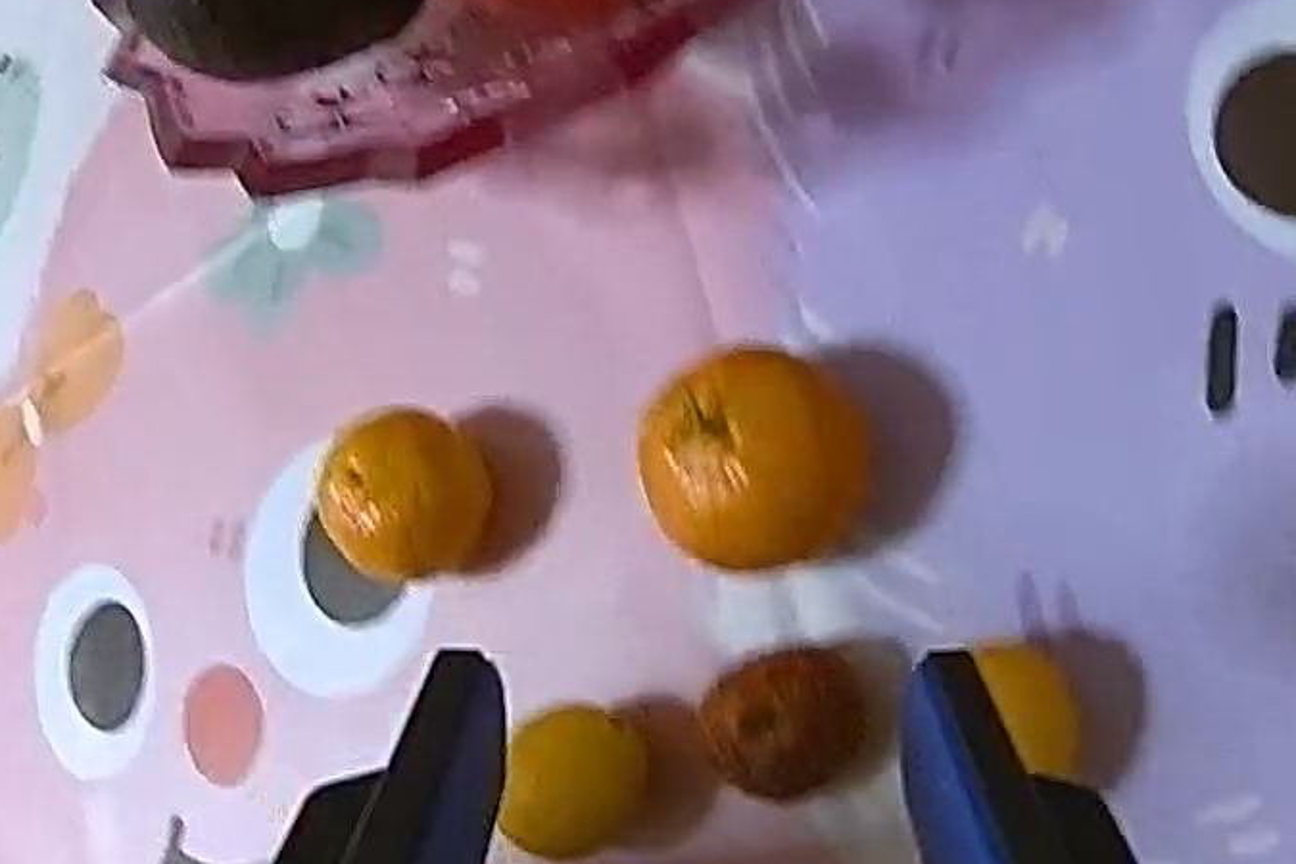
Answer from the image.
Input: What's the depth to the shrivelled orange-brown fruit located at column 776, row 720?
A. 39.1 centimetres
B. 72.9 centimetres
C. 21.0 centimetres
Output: C.
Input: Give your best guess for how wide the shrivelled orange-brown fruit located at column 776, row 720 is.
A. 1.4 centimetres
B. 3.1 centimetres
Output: B.
